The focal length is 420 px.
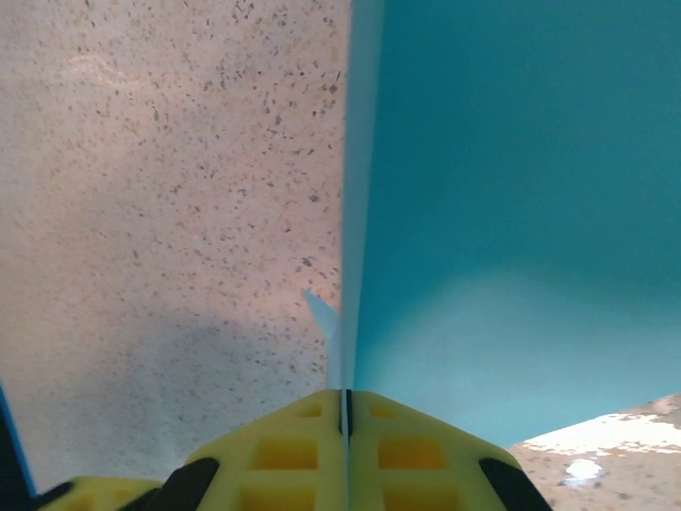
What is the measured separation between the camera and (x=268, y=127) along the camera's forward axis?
17.0 cm

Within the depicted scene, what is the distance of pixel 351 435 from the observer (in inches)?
2.73

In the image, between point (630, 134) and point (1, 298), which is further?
point (1, 298)

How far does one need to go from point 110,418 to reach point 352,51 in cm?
32.3

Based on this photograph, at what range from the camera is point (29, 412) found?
447mm

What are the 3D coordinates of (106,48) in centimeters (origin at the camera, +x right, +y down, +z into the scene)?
(-13.0, -11.7, 22.8)

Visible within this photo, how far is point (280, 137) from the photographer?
6.60 inches

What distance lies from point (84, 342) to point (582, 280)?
1.129ft

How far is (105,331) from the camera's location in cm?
29.6

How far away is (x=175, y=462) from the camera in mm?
273

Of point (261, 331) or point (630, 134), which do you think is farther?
point (261, 331)

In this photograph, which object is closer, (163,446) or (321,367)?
(321,367)

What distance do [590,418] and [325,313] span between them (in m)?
0.097

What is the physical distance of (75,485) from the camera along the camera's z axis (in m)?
0.156

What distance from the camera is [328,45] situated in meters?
0.147

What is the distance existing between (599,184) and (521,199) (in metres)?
0.019

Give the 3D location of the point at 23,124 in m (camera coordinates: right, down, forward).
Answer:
(-0.240, -0.102, 0.311)

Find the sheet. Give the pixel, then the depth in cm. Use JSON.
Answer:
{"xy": [511, 213], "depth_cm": 12.1}
